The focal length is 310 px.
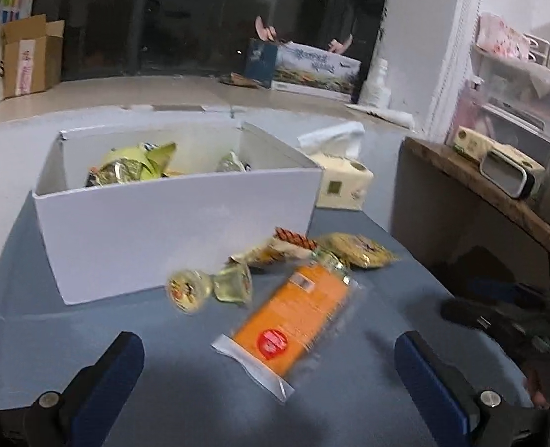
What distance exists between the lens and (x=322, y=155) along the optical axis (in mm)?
491

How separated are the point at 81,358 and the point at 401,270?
401 mm

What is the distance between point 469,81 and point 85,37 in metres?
1.185

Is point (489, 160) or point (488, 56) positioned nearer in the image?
point (489, 160)

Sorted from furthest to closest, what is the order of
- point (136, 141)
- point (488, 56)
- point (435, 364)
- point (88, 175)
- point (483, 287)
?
point (488, 56)
point (136, 141)
point (88, 175)
point (483, 287)
point (435, 364)

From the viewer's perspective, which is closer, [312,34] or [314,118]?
[314,118]

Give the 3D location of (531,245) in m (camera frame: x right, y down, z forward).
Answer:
(1.036, 0.066, 0.899)

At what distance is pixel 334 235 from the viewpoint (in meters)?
0.394

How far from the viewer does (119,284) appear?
26.4 cm

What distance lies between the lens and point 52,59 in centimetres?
57.7

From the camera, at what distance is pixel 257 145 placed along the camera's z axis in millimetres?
439

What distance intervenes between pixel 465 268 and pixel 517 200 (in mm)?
826

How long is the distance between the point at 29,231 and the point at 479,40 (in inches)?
43.62

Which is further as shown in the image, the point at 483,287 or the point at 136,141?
the point at 136,141

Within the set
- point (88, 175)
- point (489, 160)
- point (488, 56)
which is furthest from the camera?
point (488, 56)

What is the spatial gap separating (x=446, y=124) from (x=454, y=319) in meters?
0.789

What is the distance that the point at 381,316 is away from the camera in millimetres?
316

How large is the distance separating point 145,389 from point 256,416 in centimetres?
8.9

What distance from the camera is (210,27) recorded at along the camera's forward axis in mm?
872

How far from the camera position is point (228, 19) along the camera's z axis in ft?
2.873

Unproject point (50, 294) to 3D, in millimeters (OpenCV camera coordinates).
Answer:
(-230, 69, 244)

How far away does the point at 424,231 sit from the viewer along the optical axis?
1034 mm

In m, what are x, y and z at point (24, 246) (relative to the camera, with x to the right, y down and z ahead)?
(-0.318, 0.022, 0.289)
